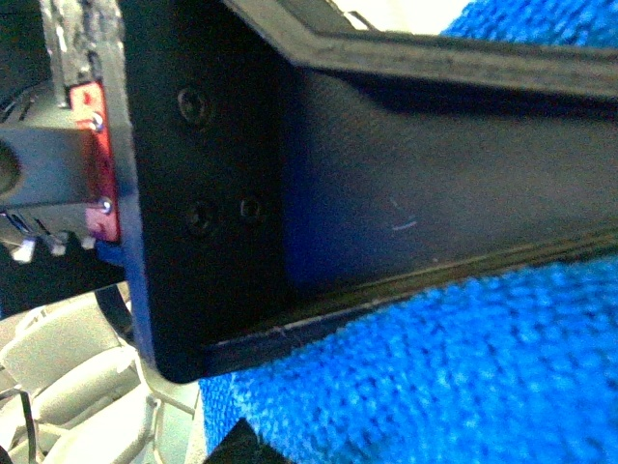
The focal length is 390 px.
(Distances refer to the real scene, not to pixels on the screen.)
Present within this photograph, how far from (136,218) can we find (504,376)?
0.059 m

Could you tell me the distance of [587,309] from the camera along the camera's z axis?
5.0 centimetres

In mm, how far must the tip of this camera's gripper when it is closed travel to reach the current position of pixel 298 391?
38

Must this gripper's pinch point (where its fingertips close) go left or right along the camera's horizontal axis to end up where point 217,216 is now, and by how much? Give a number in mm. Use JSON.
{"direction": "left", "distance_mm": 25}

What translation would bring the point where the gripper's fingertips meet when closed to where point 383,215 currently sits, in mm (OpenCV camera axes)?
(6, -27, -28)

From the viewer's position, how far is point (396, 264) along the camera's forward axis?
7.3cm

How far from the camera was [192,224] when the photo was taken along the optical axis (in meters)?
0.067

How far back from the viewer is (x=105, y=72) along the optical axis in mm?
60

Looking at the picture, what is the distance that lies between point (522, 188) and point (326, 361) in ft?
0.139

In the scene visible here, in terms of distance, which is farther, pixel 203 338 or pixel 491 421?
pixel 203 338

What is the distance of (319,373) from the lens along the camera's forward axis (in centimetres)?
6.3

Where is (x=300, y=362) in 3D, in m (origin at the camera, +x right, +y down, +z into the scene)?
(-0.001, 0.021, 0.065)

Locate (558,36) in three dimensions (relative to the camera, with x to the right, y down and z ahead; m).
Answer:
(0.040, -0.033, 0.062)

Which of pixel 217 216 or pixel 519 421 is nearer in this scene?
pixel 519 421

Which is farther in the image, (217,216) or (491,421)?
(217,216)

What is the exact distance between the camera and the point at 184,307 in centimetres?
6.8

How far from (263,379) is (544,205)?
2.17 inches

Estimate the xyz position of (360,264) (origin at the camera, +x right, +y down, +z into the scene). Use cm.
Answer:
(1.0, 0.5, 7.6)

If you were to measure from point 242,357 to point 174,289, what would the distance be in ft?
0.056

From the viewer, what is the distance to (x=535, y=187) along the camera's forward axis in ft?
0.200

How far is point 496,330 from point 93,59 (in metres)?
0.075

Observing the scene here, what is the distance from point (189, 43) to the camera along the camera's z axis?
6.2cm

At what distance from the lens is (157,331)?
65mm
